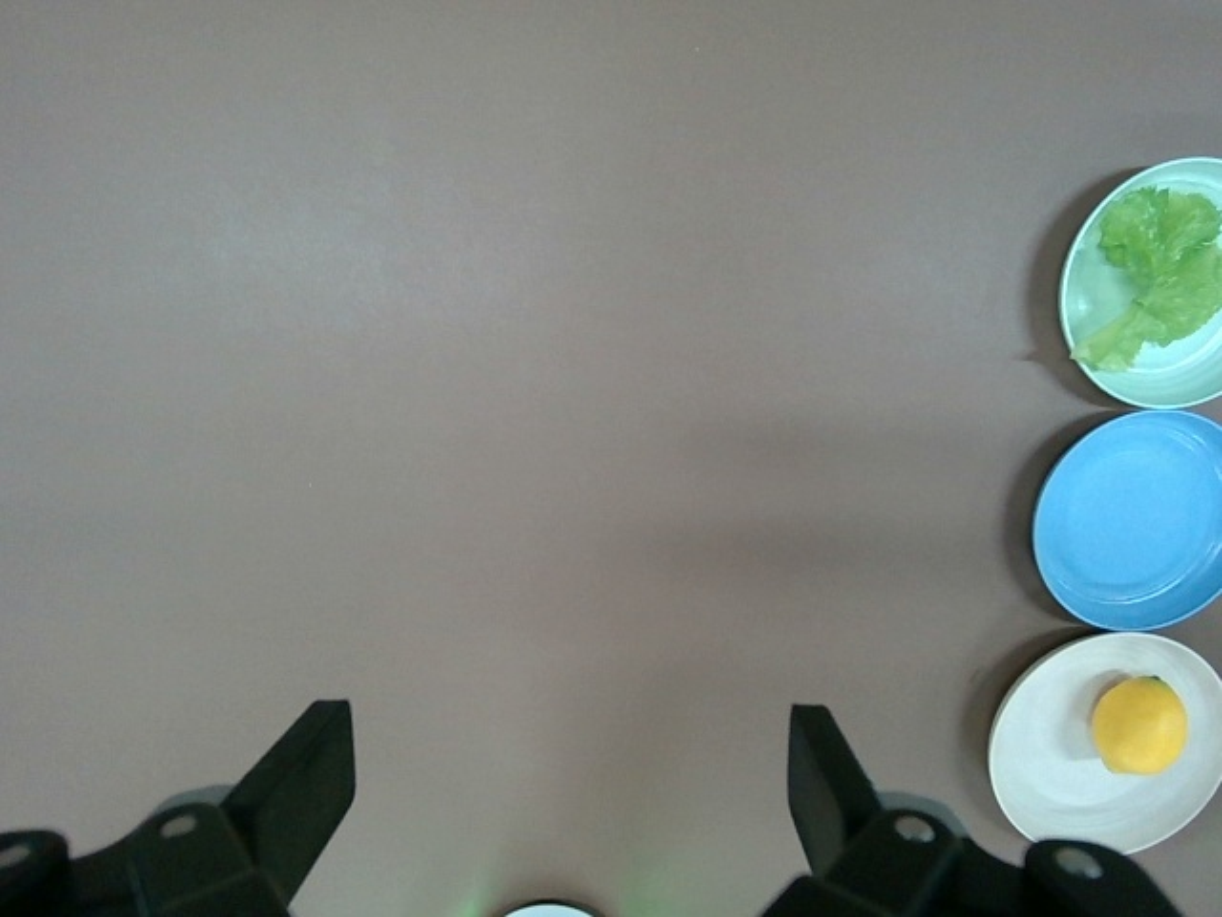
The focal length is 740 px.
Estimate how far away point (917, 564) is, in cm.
65.9
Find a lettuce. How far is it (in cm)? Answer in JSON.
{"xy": [1161, 268], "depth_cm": 60.3}
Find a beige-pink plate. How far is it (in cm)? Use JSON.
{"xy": [1051, 765], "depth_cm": 69.5}
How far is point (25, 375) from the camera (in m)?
0.600
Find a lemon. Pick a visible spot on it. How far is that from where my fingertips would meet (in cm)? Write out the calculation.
Where the fingertips would meet: pixel (570, 746), depth ≈ 16.4 cm
Lemon: pixel (1138, 726), depth ≈ 64.3 cm
Forward = object depth − fingertip depth = 64.3 − 16.4 = 47.9 cm
Right of the fingertips ≈ 46.8 cm
Down from the fingertips ≈ 16.6 cm
Total distance = √(forward² + right² + down²) = √(47.9² + 46.8² + 16.6²) = 69.0 cm
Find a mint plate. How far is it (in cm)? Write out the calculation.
Location: (1148, 379)
Edge pixels: (1139, 172), (1139, 405)
Size in the image = 405 − 172 = 233 px
Physical size ≈ 18.8 cm
Distance = focal length × physical size ÷ size in the image = 740 × 18.8 ÷ 233 = 59.7 cm
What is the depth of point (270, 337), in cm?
60.1
